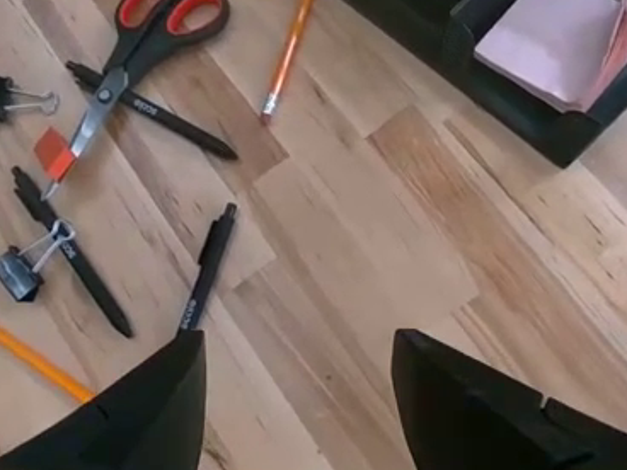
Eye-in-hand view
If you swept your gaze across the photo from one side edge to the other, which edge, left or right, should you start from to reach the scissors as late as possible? Right.
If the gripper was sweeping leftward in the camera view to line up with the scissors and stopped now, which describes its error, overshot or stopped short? Stopped short.
